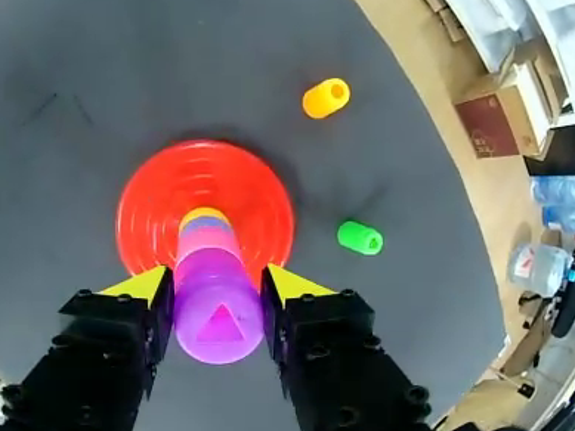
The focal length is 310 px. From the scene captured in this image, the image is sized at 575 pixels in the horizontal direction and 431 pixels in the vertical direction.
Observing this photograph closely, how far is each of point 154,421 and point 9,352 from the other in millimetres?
210

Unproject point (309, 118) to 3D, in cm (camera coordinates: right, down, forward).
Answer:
(2.4, -9.8, 31.1)

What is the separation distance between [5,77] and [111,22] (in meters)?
0.144

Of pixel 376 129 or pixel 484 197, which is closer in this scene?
pixel 376 129

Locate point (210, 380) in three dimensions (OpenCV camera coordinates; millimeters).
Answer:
(-79, 199, 327)

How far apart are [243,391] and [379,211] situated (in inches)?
10.49

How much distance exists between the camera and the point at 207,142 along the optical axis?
0.868ft

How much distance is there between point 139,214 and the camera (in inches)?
10.19

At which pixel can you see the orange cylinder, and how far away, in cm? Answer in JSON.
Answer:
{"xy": [327, 98], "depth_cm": 27.0}

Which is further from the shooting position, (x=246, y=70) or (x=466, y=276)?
(x=466, y=276)

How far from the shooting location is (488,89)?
1080 mm

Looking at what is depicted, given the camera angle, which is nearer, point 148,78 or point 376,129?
point 148,78

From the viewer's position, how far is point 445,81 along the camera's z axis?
124.4 cm

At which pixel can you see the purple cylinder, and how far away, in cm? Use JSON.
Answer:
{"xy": [219, 313], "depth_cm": 11.0}

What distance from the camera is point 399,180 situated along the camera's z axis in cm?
35.0

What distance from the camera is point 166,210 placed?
0.263m

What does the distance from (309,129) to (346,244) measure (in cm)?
12.6

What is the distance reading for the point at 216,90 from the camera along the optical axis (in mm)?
282

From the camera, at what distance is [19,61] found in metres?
0.215
